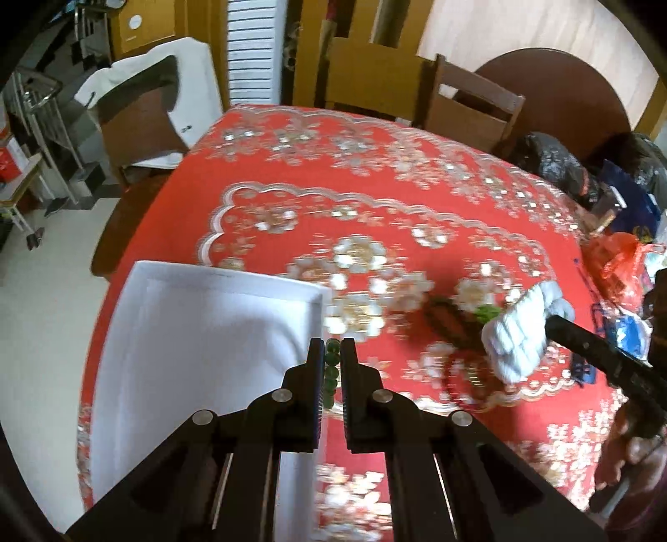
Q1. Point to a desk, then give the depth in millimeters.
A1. x=375, y=175, 374 millimeters

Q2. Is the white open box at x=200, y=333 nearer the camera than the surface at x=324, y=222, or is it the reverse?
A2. Pretty sure it's the white open box at x=200, y=333.

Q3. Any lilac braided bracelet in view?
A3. no

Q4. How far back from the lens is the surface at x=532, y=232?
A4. The depth is 390 millimeters.

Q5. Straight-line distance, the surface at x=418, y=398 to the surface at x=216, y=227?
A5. roughly 296 millimeters

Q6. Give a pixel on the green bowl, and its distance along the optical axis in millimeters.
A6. The camera can't see the green bowl from here.

